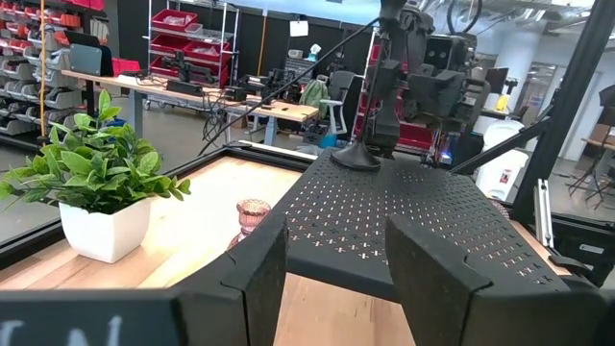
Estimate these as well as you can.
> How far away from the viewer does point [371, 210] sit?
11.1 in
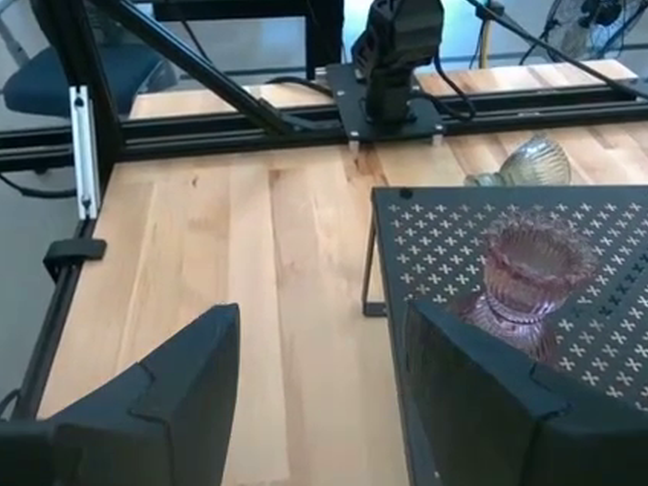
> How far away from the viewer does point [12, 297] sit?
61.5 in
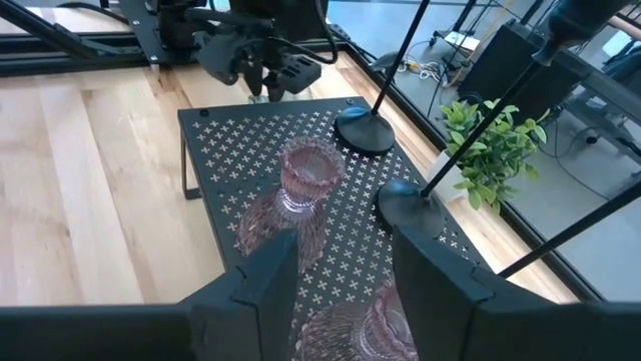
> How far away from the viewer does point [414, 215] sit?
11.4 in
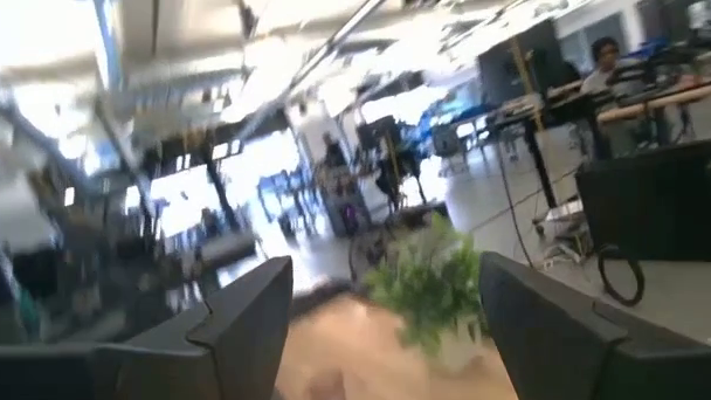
> How far away from the viewer does point [318, 131] sit?
200.8 in
